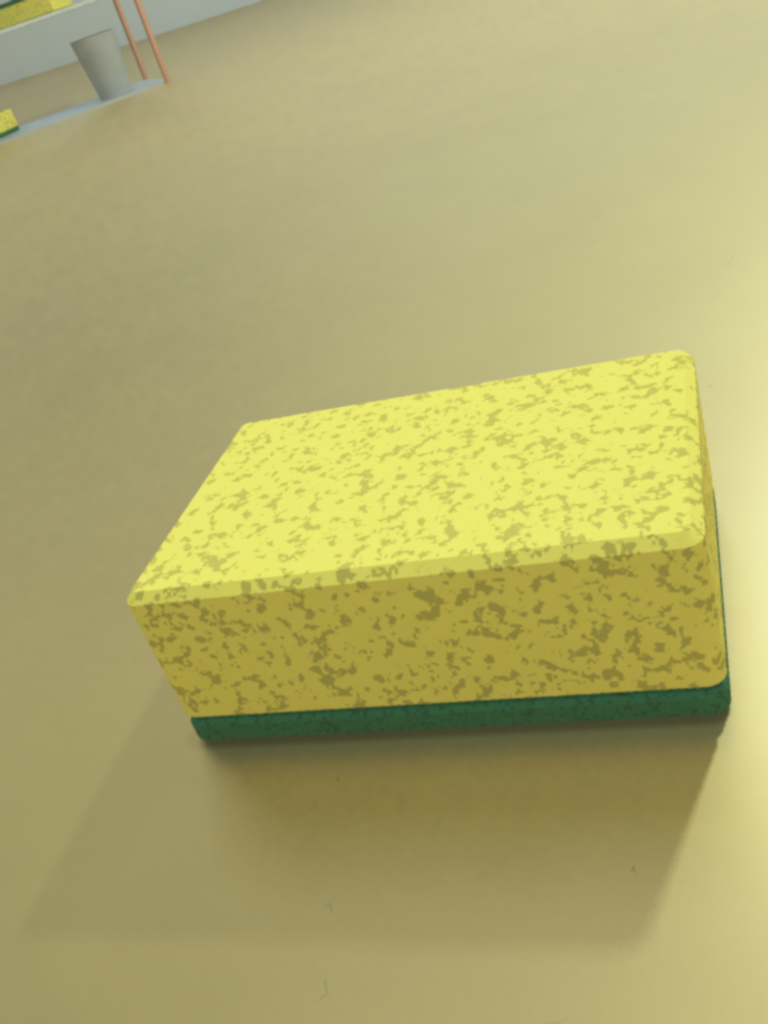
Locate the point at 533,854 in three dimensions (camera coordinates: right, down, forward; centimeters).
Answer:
(2.5, 5.8, 16.9)

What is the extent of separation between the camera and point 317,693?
0.663 feet

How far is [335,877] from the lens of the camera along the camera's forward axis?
17.8 cm

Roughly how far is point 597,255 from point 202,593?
0.872 ft

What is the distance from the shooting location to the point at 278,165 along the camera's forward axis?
76.4 cm

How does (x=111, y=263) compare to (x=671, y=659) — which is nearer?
(x=671, y=659)

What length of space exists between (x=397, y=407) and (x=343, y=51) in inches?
47.49

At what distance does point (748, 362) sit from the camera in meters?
0.291

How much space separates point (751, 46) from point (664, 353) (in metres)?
0.515

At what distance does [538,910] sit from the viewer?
16.0 centimetres

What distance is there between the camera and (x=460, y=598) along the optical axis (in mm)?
180

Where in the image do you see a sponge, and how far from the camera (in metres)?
(452, 562), 0.177 metres

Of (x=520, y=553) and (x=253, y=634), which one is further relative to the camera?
(x=253, y=634)

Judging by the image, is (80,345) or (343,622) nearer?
(343,622)

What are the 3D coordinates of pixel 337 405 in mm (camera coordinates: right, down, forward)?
(-16, -37, 351)

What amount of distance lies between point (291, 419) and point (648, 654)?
0.111m

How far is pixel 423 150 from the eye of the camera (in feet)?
2.159

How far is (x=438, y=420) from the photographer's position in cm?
22.5
